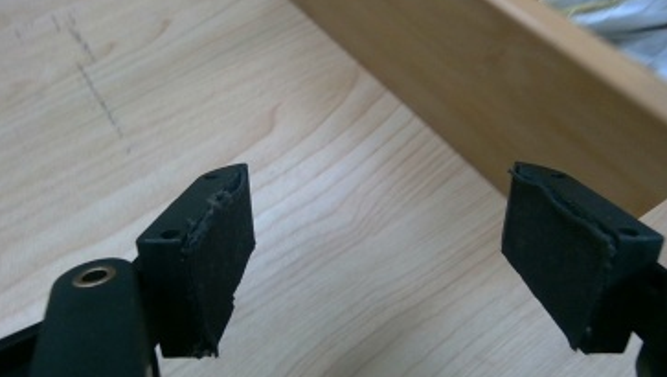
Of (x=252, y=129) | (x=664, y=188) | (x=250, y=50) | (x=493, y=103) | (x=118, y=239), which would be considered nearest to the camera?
(x=664, y=188)

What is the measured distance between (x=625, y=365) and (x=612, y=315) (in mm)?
93

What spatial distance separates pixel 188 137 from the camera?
7.70 inches

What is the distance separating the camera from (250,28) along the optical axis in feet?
0.767

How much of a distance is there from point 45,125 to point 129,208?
0.234 ft

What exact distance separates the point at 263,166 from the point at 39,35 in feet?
0.543

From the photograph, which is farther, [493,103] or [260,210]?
[260,210]

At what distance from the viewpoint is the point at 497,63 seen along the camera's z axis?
0.450 feet

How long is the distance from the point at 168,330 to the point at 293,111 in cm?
14.1

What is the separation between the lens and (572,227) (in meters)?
0.076

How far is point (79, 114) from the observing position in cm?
20.6

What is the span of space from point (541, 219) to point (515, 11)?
0.074 metres

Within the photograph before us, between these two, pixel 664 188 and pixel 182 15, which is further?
pixel 182 15

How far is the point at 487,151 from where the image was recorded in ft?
0.541

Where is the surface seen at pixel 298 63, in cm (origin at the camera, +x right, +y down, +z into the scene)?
(-1.8, -6.7, 21.8)

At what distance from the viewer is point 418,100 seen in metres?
0.188

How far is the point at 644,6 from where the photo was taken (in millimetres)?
125

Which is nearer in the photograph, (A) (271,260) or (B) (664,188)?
(B) (664,188)

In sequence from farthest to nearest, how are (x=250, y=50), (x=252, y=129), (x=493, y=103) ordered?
(x=250, y=50) → (x=252, y=129) → (x=493, y=103)

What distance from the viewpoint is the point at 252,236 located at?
0.107 m

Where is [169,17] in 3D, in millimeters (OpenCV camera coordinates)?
(-96, -101, 242)

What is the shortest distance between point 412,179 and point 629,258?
0.114 meters

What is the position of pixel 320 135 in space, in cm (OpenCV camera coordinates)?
(-0.6, -2.5, 19.3)
